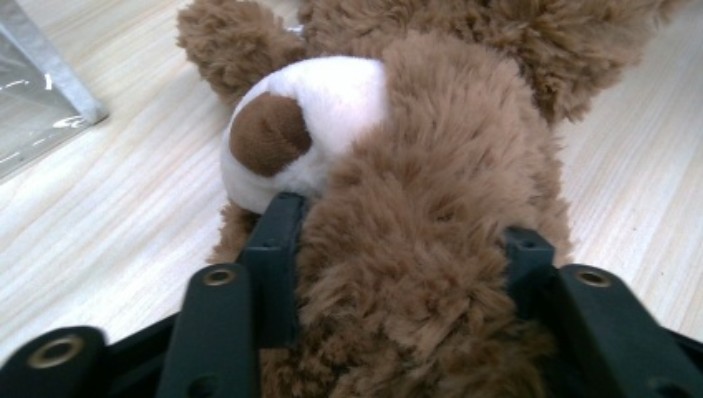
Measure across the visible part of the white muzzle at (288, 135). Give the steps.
Real size ≈ 6.2 cm
Edges: (232, 201), (356, 56)
Apparent size = √((356 - 232)² + (201 - 56)²) = 191 px
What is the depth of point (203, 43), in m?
0.16
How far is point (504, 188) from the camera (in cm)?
8.6
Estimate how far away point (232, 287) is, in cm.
6.8
